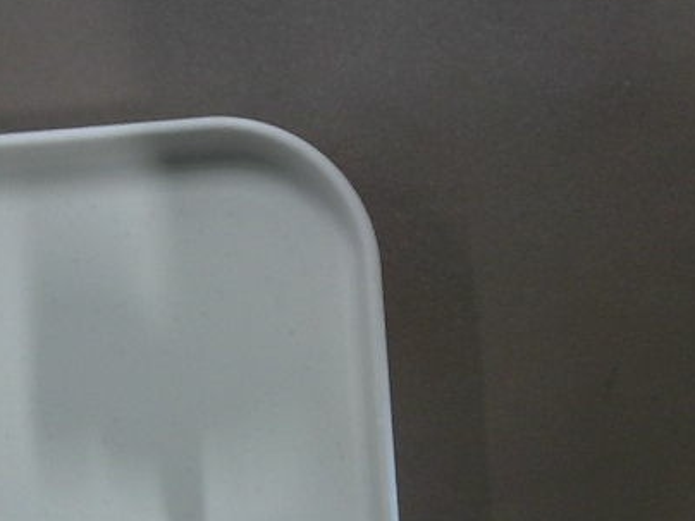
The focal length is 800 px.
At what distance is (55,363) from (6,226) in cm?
3.5

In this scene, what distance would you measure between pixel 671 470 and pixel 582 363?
3.2 cm

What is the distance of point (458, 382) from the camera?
186 mm

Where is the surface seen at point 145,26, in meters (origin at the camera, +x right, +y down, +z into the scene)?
(-0.048, -0.055, 0.186)

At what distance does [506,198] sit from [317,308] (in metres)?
0.05

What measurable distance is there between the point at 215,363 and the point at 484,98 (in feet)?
0.29

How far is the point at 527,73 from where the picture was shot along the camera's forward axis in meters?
0.18

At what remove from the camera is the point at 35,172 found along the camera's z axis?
0.617ft

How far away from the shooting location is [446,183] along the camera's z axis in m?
0.18

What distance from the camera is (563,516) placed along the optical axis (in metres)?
0.19

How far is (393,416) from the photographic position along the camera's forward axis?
187 millimetres

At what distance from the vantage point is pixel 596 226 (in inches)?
7.20

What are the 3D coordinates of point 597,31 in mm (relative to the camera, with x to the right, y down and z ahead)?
(57, -52, 180)

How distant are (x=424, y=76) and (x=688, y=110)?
6.1cm

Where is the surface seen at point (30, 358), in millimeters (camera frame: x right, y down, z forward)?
(-75, 23, 190)

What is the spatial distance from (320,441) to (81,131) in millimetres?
92

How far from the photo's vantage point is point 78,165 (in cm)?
18.7

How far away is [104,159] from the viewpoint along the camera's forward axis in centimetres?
18.7
